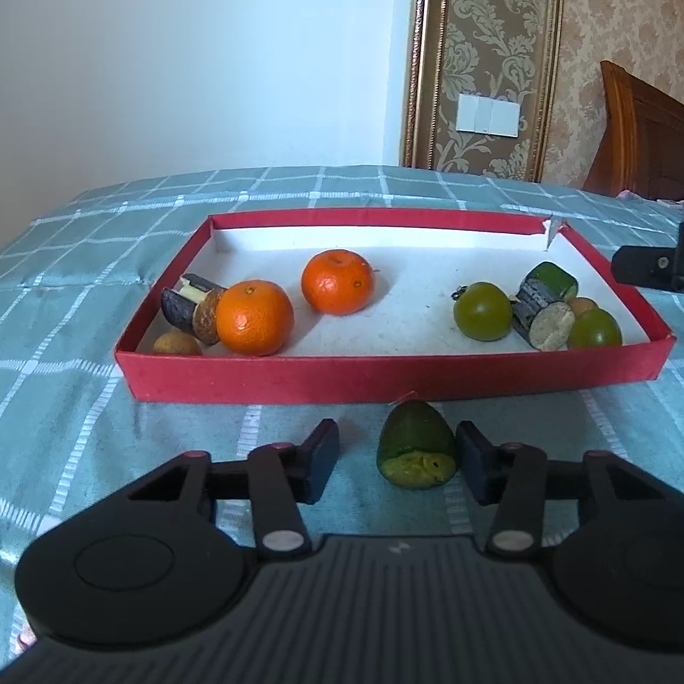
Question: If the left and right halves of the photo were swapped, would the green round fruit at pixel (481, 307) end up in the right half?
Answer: no

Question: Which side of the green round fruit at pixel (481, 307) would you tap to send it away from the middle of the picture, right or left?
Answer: left

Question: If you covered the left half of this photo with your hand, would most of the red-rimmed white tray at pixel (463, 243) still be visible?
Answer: yes

